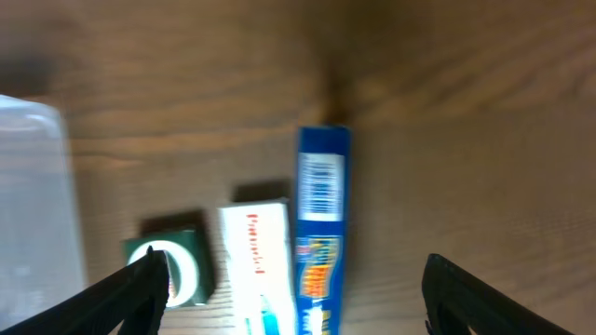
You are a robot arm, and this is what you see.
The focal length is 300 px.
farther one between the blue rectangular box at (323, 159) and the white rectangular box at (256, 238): the white rectangular box
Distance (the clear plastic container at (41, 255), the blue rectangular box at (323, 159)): 0.29 m
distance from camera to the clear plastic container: 0.28 m
